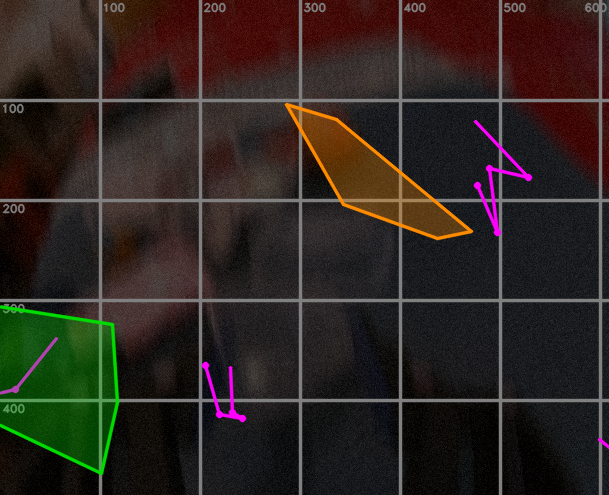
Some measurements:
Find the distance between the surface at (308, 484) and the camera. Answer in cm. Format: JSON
{"value_cm": 11.3}
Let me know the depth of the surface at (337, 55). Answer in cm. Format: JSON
{"value_cm": 39.9}
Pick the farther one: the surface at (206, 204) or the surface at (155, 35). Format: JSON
{"value": "surface at (155, 35)"}
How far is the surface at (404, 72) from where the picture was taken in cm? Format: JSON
{"value_cm": 33.8}
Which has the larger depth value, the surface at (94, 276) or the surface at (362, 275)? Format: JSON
{"value": "surface at (94, 276)"}
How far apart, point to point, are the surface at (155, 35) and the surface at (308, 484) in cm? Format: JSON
{"value_cm": 147.9}
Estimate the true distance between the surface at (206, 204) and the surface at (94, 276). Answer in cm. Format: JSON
{"value_cm": 14.8}
